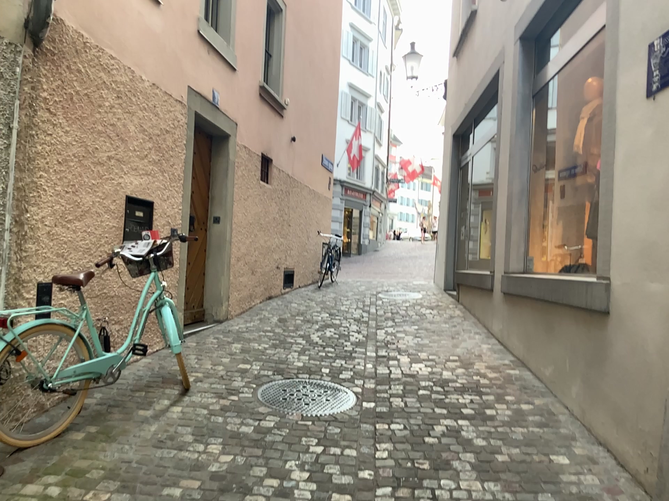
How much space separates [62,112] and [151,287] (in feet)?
3.95

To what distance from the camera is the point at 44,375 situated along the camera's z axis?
300cm

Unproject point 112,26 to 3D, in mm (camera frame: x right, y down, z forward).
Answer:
(-1494, -1551, 3834)

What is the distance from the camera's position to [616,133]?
3205 mm

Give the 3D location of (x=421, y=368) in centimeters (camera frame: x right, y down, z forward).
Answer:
(77, 98, 464)

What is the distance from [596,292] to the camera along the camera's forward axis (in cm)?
332

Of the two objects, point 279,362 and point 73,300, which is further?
point 279,362

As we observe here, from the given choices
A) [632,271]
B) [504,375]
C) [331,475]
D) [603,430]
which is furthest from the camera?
[504,375]

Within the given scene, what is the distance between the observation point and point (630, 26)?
3104 millimetres

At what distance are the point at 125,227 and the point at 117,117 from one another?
79cm

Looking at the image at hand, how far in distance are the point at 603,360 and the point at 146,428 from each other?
2652mm

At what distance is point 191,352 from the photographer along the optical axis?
191 inches

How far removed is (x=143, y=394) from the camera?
3650 millimetres

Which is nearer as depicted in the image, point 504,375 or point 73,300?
point 73,300

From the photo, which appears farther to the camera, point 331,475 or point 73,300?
point 73,300

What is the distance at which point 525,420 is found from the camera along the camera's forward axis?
3.48 m

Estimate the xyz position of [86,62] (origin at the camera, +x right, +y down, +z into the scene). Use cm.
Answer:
(-155, -120, 356)

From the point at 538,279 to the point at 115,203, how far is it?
129 inches

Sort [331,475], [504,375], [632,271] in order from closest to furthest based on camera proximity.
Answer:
[331,475] < [632,271] < [504,375]

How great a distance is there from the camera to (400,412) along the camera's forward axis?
363 cm

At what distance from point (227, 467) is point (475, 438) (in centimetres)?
143

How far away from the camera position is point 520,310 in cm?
495

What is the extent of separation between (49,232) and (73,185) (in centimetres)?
36
